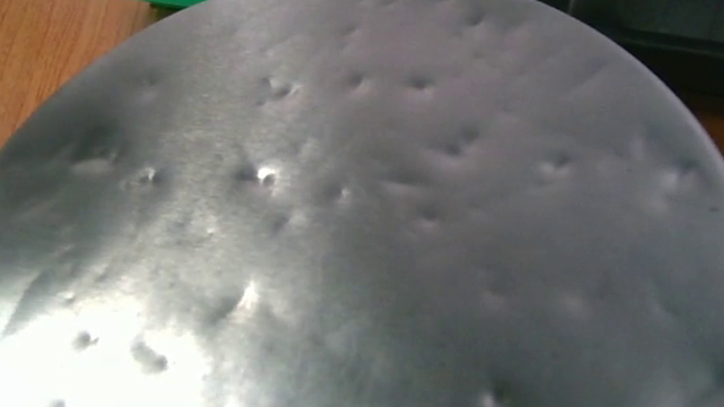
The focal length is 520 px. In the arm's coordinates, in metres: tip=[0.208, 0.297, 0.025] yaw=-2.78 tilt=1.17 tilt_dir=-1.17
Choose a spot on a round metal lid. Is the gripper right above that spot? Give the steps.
Round metal lid: pixel (374, 221)
Where the gripper would land: (359, 341)
Gap right in the image ≈ 0.007 m
Gap up in the image ≈ -0.007 m (measured parallel to the ground, though from here the point appears above the landing spot)
Image right, in the arm's axes = (cos(yaw), sin(yaw)) = (cos(-2.78), sin(-2.78)) = (-0.935, -0.354)
Image up, in the arm's axes = (-sin(yaw), cos(yaw)) = (0.354, -0.935)
Move = gap right × image right + gap up × image up = 0.007 × (-0.935, -0.354) + (-0.007) × (0.354, -0.935) = (-0.009, 0.004) m
Target = tip + move = (0.208, 0.297) + (-0.009, 0.004) = (0.199, 0.301) m
Length of the move = √((-0.009)² + 0.004²) = 0.010 m
Lined up (within 0.02 m)? 0.010 < 0.02, so yes
